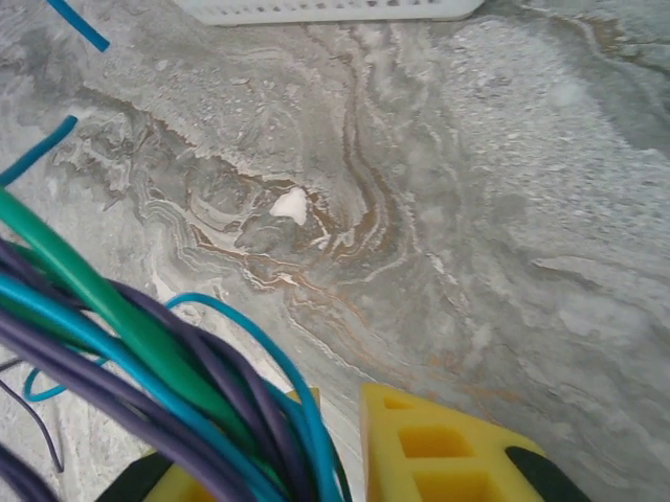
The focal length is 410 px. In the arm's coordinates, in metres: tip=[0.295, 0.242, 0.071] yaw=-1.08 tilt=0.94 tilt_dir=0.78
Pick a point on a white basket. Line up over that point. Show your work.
White basket: at (287, 15)
Where the gripper would land: (341, 406)
Offset right in the image ≈ -0.043 m
Offset up in the image ≈ 0.215 m
Image right, in the arm's axes = (cos(yaw), sin(yaw)) = (cos(-1.08), sin(-1.08)) = (0.471, -0.882)
Image up, in the arm's axes = (-sin(yaw), cos(yaw)) = (0.882, 0.471)
Move = offset right · image right + offset up · image up = -0.043 · (0.471, -0.882) + 0.215 · (0.882, 0.471) = (0.169, 0.139) m
Target = tip + move = (0.295, 0.242) + (0.169, 0.139) = (0.464, 0.381) m
Length of the move = √(0.169² + 0.139²) = 0.219 m
Lined up already (within 0.02 m)? 0.219 ≥ 0.02, so no
